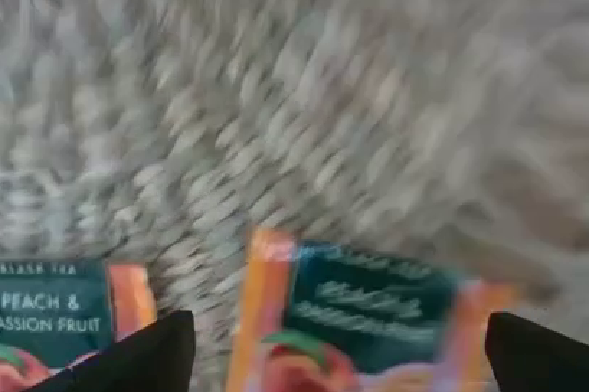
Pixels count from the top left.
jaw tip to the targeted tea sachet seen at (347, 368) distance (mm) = 16
